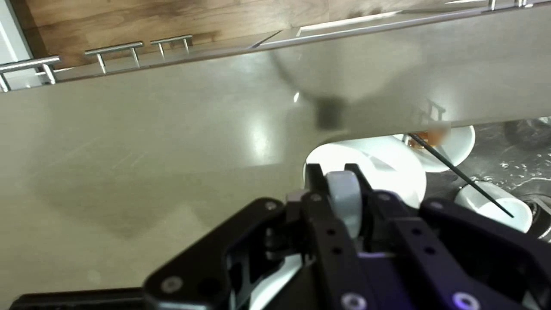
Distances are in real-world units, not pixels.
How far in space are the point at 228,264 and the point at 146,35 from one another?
125.7 cm

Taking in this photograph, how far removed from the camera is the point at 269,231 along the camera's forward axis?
11.7 centimetres

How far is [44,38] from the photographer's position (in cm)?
118.8

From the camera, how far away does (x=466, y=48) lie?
26.2 cm

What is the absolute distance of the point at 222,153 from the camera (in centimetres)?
31.8

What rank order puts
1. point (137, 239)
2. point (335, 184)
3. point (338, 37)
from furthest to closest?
point (137, 239) → point (338, 37) → point (335, 184)

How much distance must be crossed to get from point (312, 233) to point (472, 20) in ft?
0.824

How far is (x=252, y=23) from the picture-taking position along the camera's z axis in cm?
111.5

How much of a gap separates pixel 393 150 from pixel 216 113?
0.204 meters

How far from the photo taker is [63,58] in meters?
1.213

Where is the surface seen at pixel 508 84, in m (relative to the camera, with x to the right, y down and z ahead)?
(0.197, -0.061, 0.270)

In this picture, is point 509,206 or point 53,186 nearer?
point 53,186

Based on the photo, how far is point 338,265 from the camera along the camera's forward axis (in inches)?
3.23

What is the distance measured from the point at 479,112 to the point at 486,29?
0.226 feet

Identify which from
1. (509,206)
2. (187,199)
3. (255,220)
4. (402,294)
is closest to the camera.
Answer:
(402,294)

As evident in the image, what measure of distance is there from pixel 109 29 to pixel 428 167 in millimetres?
1202

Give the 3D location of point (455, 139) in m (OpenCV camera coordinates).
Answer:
(0.252, -0.023, 0.448)

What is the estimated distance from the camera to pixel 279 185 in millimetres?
327

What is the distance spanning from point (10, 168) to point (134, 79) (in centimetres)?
18.9

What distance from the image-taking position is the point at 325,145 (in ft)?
1.080

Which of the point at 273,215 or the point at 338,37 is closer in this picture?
the point at 273,215

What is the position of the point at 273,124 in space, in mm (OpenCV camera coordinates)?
(-3, -30, 302)

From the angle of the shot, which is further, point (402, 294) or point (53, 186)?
point (53, 186)
